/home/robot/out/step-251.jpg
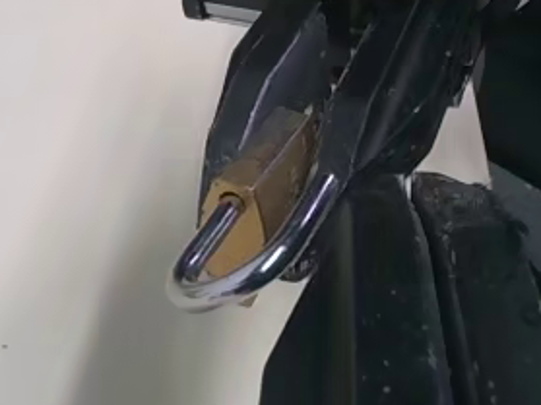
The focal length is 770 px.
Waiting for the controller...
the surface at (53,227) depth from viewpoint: 0.267 meters.
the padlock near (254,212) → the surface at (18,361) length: 0.145 meters.
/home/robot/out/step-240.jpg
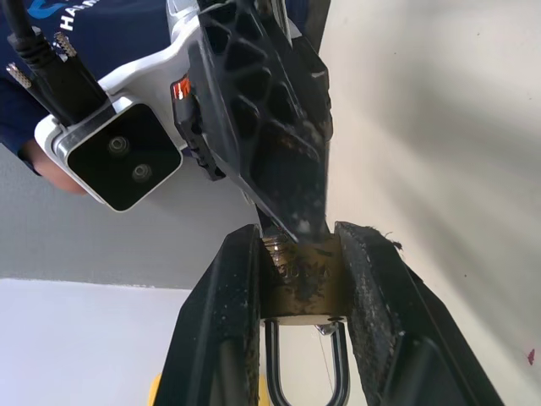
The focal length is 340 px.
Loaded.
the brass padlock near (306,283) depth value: 0.083 meters.
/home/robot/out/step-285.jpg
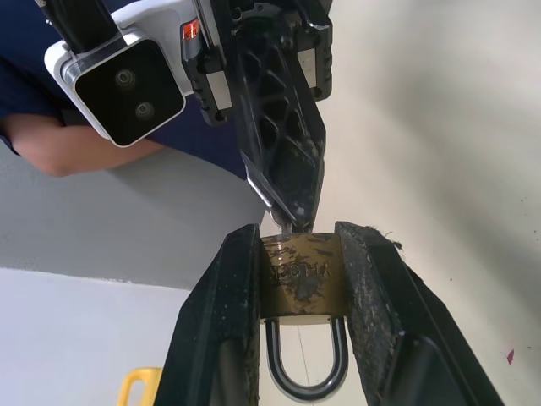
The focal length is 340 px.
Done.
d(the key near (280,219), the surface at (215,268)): 0.022 meters.
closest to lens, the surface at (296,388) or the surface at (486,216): The surface at (296,388).
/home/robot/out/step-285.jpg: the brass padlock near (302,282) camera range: 0.088 meters.
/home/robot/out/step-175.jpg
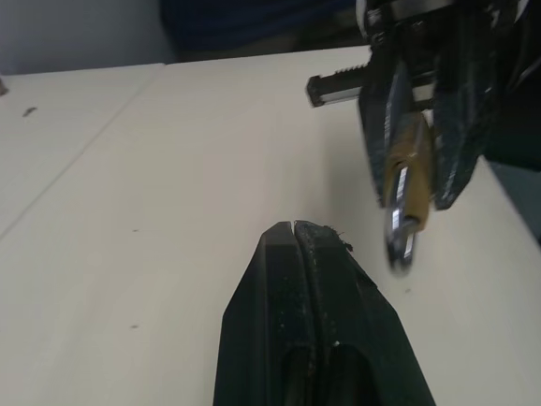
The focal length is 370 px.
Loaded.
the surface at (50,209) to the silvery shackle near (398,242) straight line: 0.313 meters.
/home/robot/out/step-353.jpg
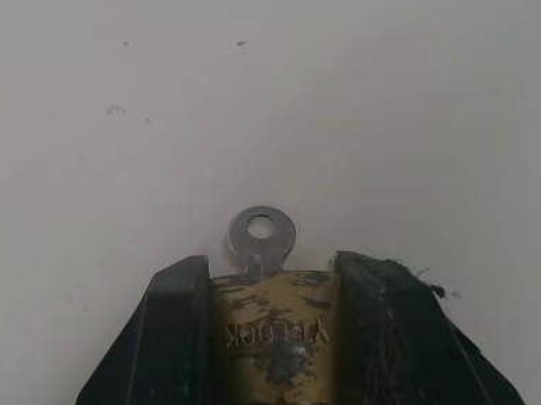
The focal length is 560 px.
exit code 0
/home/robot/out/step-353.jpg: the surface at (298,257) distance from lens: 0.110 meters.
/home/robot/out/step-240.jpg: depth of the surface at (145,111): 0.137 meters.
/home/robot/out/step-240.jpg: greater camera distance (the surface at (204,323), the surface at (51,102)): The surface at (51,102).
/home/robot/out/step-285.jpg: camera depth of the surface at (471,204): 0.191 meters.
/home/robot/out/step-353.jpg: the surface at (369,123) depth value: 0.127 meters.
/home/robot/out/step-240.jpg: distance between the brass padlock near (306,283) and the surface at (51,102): 0.110 meters.
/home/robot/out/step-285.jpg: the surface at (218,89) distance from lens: 0.139 meters.
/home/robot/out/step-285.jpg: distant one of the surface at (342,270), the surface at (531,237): The surface at (531,237).
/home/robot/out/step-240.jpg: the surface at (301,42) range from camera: 0.102 meters.
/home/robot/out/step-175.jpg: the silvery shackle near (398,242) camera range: 0.089 meters.
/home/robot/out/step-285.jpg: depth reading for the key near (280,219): 0.090 meters.
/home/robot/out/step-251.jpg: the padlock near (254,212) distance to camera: 0.111 meters.
